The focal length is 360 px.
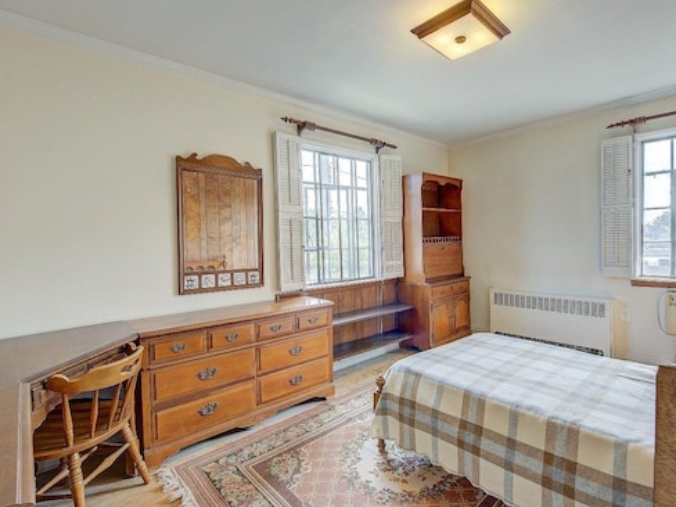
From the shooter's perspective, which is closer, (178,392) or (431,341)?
(178,392)

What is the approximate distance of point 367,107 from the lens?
3519 mm

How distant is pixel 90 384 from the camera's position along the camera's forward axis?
1.65 m

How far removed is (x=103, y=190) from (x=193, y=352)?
121 centimetres

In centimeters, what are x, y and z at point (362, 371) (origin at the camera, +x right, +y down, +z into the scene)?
(27, 121, 364)

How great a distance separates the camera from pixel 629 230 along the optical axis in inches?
129

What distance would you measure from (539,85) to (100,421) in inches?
152

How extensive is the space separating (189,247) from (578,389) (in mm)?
2654

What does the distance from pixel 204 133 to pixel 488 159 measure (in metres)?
3.40

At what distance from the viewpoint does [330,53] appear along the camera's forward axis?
2.51 meters

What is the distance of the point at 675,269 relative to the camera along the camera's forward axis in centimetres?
312

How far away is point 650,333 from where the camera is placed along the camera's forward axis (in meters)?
3.18

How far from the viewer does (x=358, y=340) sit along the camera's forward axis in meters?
3.92

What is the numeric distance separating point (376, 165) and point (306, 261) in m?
1.39

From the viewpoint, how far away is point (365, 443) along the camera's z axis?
2.33 m

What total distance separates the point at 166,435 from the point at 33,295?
113 cm

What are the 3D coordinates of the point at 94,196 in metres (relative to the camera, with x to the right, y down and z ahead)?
(-1.54, -0.37, 2.43)

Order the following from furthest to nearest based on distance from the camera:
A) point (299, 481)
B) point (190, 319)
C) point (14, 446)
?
point (190, 319) → point (299, 481) → point (14, 446)

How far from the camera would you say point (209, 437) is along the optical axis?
2.43 meters

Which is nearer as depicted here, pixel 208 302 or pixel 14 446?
pixel 14 446

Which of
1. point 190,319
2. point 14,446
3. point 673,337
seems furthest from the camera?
point 673,337

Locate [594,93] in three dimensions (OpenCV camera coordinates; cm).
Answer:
(238, -147, 310)

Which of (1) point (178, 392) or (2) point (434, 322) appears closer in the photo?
(1) point (178, 392)
